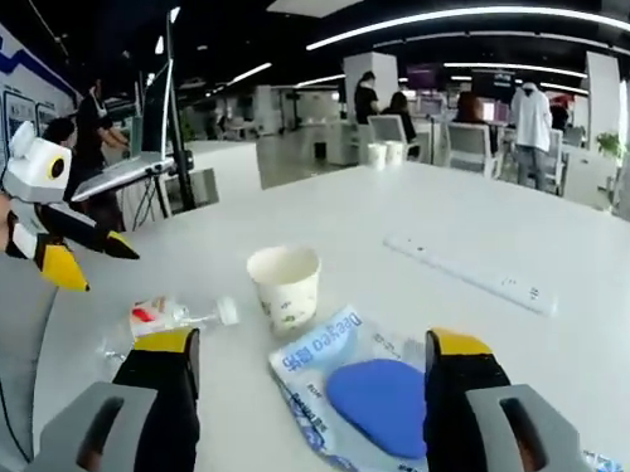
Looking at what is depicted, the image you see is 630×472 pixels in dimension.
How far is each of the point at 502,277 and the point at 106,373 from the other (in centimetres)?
51.6

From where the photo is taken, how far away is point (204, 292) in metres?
0.342

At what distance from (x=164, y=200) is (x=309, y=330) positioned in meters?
1.619

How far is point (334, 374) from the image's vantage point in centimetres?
20.8

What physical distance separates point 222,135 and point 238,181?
325.8 cm

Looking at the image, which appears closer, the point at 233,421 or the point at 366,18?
the point at 233,421

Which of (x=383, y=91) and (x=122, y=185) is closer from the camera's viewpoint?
(x=122, y=185)

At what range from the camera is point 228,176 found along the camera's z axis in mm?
2006

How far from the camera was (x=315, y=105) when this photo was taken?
16.203 feet

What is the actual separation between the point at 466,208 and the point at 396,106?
2584mm

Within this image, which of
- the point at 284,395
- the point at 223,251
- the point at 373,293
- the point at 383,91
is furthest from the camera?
the point at 383,91

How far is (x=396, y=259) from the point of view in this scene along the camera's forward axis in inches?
15.22

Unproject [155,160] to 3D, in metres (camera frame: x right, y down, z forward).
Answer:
(-0.368, -0.169, 0.517)

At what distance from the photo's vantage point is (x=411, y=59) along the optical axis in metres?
4.627

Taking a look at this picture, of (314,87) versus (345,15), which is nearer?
(345,15)

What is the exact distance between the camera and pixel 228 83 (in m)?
4.415

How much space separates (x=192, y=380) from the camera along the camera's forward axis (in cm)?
8.2

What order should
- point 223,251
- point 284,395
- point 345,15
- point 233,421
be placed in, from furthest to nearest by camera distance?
point 345,15
point 223,251
point 284,395
point 233,421

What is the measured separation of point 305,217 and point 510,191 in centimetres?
60.0

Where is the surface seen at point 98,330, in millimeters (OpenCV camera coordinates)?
(-288, 135, 254)

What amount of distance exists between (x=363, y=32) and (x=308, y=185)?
4582 millimetres

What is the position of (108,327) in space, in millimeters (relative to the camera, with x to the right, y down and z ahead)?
(-272, 130, 261)

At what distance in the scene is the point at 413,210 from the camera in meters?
0.547
